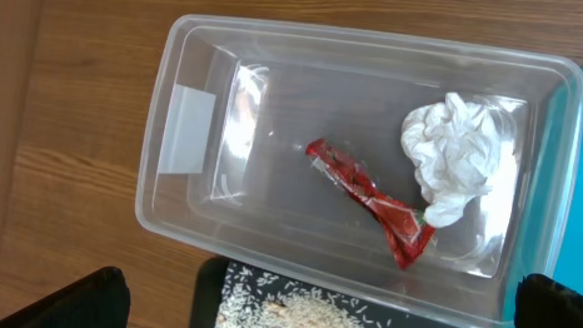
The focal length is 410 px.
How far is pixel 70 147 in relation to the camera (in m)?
0.536

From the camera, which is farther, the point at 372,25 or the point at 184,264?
the point at 184,264

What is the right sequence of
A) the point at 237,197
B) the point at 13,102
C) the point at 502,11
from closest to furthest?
the point at 502,11
the point at 237,197
the point at 13,102

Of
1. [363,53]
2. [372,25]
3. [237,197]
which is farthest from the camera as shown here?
[237,197]

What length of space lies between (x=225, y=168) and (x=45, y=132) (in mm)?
278

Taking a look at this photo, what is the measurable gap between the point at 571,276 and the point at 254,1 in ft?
1.321

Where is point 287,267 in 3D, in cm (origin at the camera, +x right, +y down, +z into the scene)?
(-0.3, 8.2, 32.8)

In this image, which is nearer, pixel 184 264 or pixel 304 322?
pixel 304 322

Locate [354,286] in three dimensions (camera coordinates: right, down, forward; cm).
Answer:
(4.7, 9.0, 30.1)

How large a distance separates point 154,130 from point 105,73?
0.213 m

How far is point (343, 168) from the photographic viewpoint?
1.171ft

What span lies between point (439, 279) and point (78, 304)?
336 mm

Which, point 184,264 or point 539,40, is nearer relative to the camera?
point 539,40

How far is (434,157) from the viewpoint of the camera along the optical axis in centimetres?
31.2

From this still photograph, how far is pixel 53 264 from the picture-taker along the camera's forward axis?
0.543 m

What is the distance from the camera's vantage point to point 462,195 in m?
0.307

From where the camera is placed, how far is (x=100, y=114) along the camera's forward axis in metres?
0.519

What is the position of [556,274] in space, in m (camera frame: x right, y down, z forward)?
(0.222, 0.093, 0.326)

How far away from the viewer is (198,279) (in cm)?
44.4

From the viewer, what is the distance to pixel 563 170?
242mm

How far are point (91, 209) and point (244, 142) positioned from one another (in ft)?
0.747

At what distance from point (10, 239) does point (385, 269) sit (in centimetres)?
49.9

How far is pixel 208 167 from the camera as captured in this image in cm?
43.4
